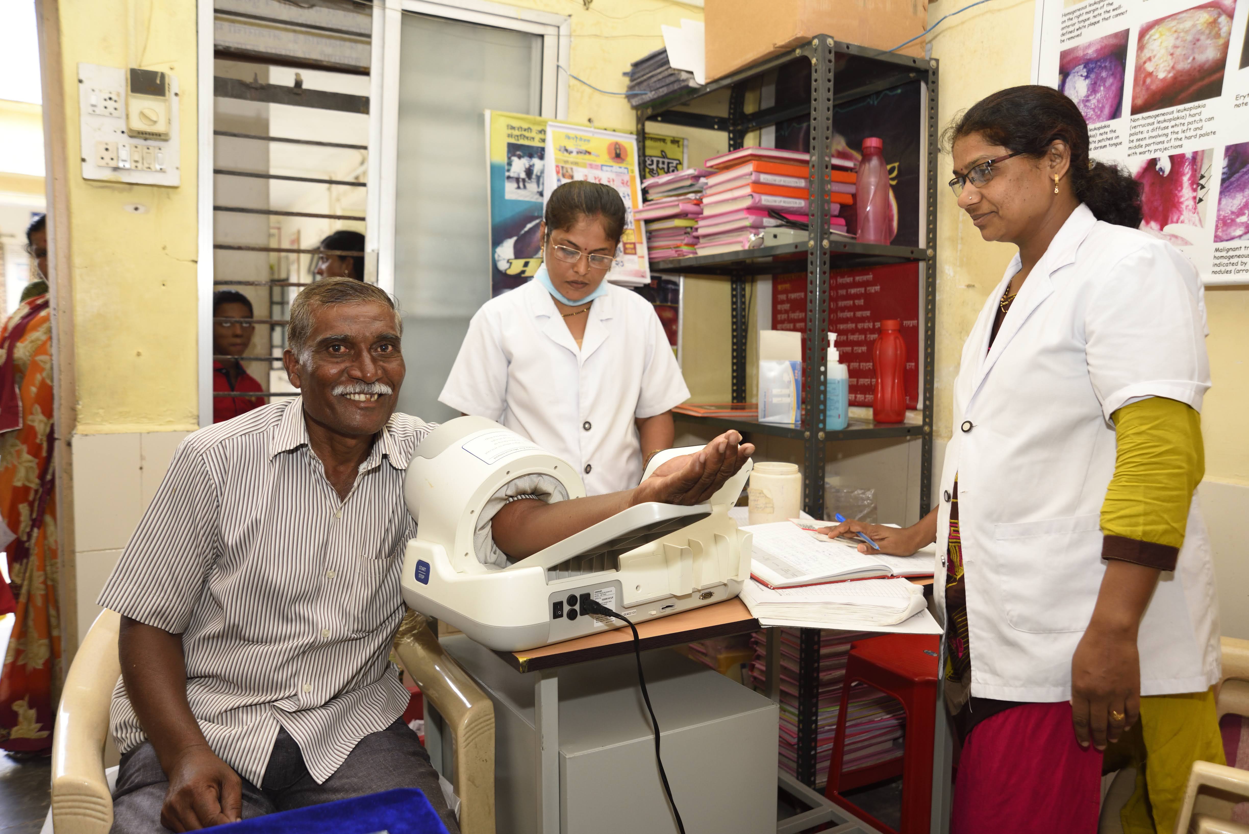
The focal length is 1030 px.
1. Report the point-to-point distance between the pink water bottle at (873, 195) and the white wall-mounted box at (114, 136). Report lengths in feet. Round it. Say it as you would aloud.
six feet
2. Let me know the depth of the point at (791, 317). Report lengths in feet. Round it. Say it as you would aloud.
nine feet
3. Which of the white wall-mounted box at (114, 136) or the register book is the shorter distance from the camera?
the register book
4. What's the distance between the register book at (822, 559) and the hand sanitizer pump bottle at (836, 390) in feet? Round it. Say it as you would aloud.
two feet
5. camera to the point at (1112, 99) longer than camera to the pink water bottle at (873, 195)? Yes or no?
no
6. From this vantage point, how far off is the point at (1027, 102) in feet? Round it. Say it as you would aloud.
five feet
